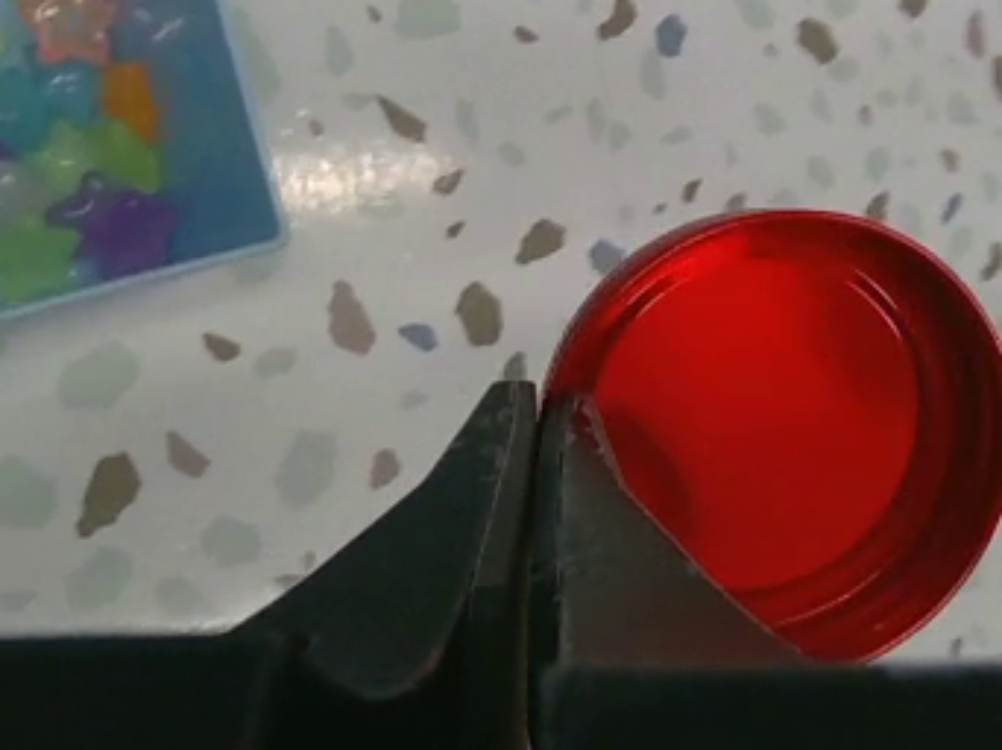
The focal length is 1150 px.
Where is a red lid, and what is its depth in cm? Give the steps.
Pixel: (798, 385)
Edges: (659, 243), (969, 571)
Apparent size = sqrt((969 - 659)^2 + (571 - 243)^2) = 451 px
True size ≈ 6.2 cm
Distance from the camera = focal length * true size / apparent size = 1150 * 6.2 / 451 = 15.8 cm
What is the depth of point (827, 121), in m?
0.428
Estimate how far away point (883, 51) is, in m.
0.450
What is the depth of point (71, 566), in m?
0.266
